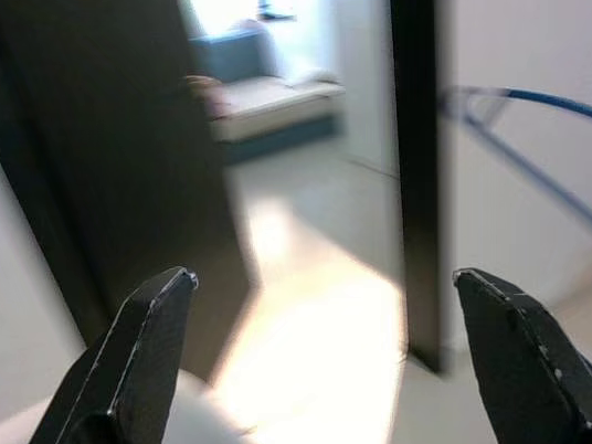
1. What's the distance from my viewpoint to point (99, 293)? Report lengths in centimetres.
76.4 cm
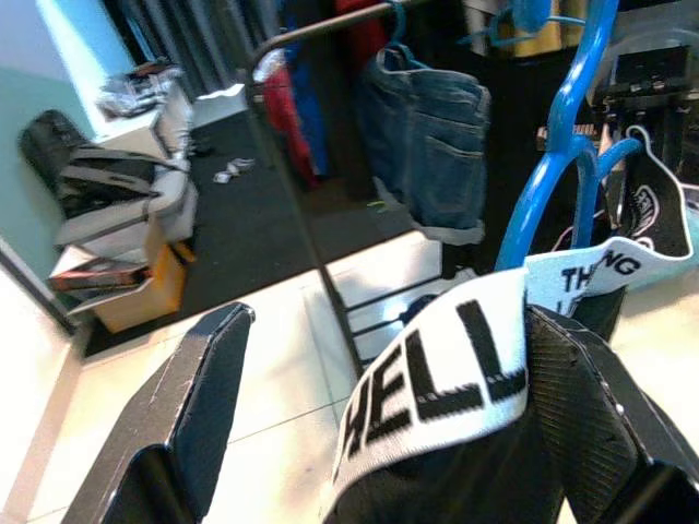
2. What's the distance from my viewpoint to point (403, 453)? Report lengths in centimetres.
10.5 cm
